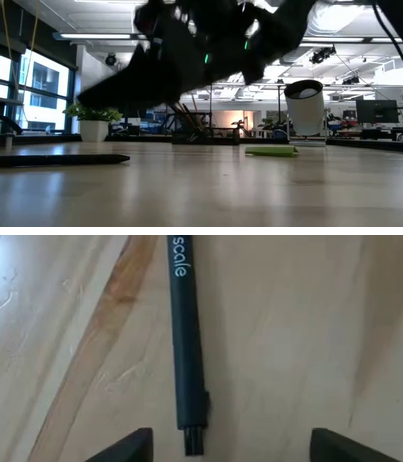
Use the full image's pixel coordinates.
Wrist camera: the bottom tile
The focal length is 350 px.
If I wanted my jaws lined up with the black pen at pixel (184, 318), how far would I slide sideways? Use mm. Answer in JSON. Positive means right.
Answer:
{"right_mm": -20}
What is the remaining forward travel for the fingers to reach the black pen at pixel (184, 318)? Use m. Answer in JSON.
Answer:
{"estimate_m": 0.036}
